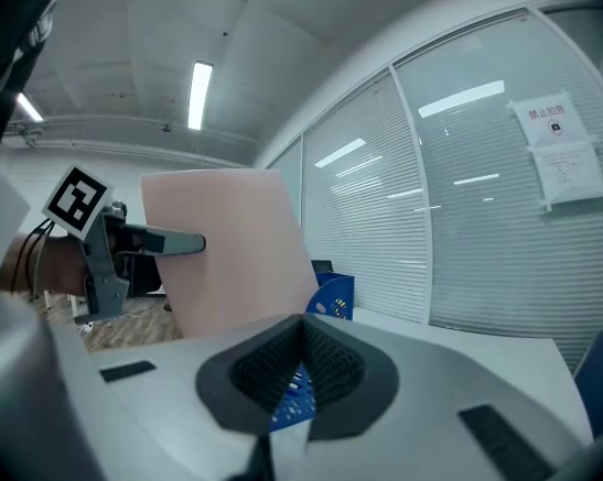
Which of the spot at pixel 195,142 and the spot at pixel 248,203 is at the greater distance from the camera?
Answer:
the spot at pixel 195,142
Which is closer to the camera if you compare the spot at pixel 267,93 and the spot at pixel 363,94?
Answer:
the spot at pixel 363,94
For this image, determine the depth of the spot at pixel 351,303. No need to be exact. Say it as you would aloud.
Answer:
three hundred six millimetres
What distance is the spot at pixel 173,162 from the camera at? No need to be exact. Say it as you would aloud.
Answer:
two thousand seven hundred thirty-seven millimetres
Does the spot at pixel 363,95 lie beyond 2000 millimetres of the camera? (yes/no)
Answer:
no
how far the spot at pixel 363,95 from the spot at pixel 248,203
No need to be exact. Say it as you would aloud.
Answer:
one thousand four hundred millimetres
